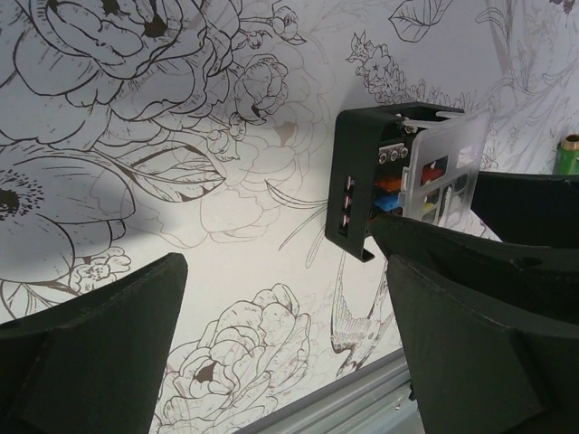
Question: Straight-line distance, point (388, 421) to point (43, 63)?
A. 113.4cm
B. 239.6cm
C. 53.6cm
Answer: C. 53.6cm

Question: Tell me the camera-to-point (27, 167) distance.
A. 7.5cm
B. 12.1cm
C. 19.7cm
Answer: B. 12.1cm

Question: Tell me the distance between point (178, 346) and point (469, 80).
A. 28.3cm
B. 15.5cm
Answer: A. 28.3cm

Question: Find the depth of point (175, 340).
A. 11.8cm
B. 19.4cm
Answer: B. 19.4cm

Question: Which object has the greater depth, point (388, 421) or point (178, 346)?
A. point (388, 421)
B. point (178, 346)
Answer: A. point (388, 421)

